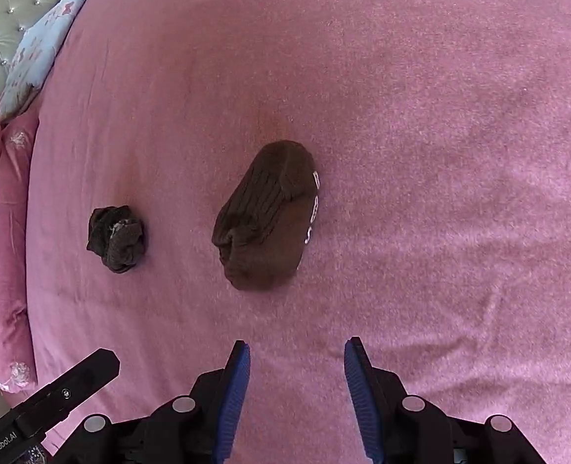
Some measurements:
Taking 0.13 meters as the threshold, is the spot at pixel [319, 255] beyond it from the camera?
yes
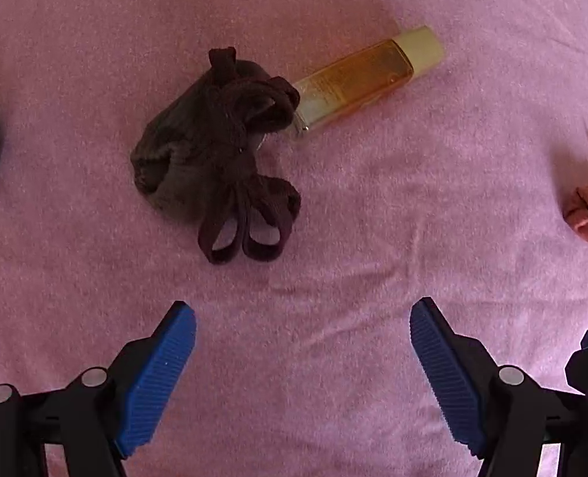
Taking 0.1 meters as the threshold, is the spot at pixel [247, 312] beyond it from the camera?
yes
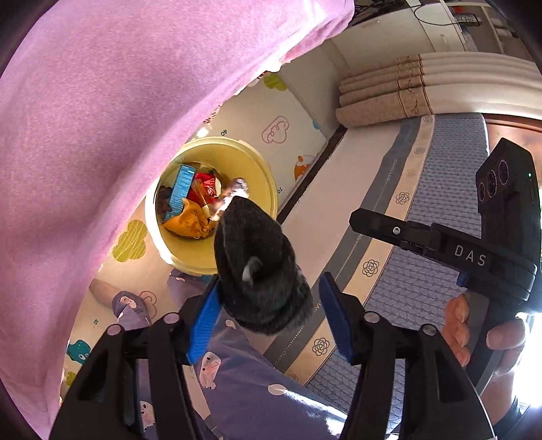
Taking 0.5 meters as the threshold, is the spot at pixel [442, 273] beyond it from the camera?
no
